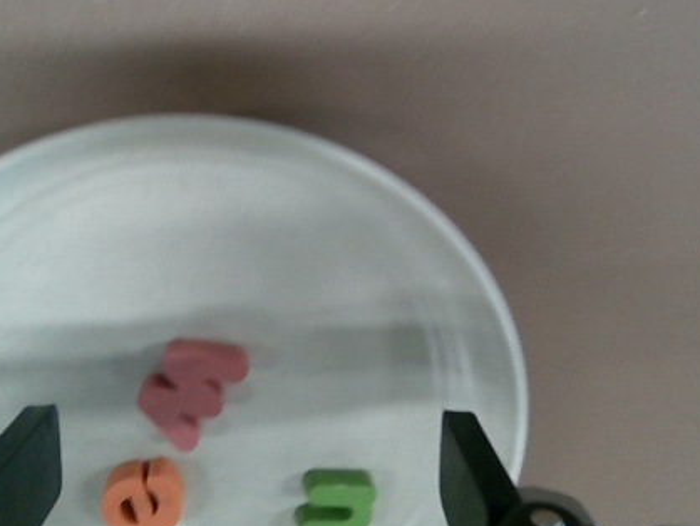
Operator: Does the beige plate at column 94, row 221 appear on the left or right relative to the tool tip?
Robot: left
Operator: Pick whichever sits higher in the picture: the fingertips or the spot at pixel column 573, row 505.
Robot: the fingertips
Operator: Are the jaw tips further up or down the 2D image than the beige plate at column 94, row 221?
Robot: down
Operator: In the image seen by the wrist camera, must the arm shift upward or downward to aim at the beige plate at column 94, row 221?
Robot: up
